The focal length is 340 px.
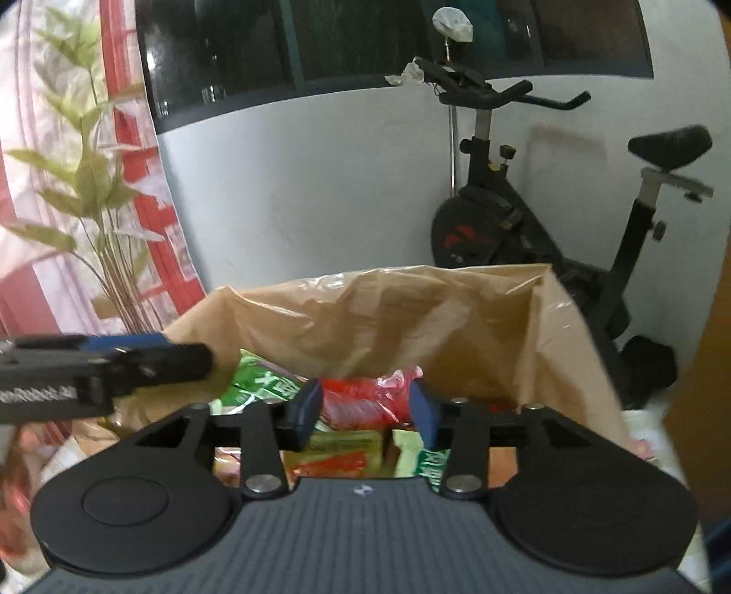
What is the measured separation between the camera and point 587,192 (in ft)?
3.10

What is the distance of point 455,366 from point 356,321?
0.298 feet

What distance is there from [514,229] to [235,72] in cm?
114.8

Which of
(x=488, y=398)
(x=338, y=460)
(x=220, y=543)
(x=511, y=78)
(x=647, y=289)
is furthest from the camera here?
(x=511, y=78)

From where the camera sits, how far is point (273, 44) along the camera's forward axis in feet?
3.38

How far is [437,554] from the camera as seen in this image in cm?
3.9

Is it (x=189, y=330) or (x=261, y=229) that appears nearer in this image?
(x=189, y=330)

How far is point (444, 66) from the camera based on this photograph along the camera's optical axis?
37.87 inches

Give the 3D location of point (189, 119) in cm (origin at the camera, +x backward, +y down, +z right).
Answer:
(-94.6, -62.3, -59.7)

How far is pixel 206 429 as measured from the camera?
0.251 ft

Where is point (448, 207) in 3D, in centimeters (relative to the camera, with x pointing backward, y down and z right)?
(-123.3, -35.4, 32.1)

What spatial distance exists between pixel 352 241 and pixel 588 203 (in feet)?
2.94

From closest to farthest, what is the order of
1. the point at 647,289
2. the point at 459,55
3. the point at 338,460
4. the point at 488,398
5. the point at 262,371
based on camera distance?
1. the point at 338,460
2. the point at 262,371
3. the point at 488,398
4. the point at 647,289
5. the point at 459,55

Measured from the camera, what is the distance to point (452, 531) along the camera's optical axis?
0.144ft

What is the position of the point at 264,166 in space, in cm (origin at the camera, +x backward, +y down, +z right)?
(-105.2, -45.1, -33.2)

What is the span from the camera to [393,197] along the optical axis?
4.396 feet

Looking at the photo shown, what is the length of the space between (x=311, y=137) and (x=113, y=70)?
28.98 inches

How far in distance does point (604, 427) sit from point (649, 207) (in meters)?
0.82

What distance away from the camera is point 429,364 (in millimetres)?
281

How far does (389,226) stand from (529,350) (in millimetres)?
1188

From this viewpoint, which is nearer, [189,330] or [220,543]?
[220,543]

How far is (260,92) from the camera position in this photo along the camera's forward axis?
1.07 metres

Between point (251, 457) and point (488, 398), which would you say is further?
point (488, 398)
